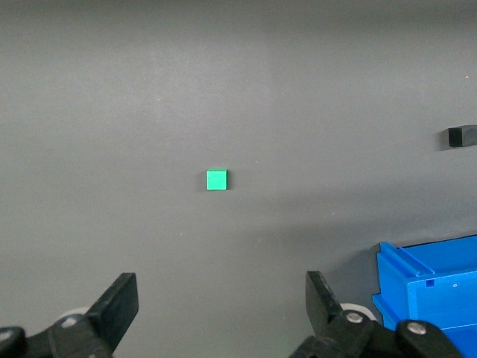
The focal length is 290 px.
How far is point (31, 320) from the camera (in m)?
0.62
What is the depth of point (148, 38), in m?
0.52
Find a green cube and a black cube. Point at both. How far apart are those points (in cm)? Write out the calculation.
Green cube: pixel (217, 180), depth ≈ 53.5 cm
Black cube: pixel (462, 136), depth ≈ 51.9 cm
Difference in the image plane ≈ 45.2 cm
Depth difference = 53.5 − 51.9 = 1.6 cm
Distance = √(difference in the image plane² + depth difference²) = √(45.2² + 1.6²) = 45.2 cm
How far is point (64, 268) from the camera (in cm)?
60.0
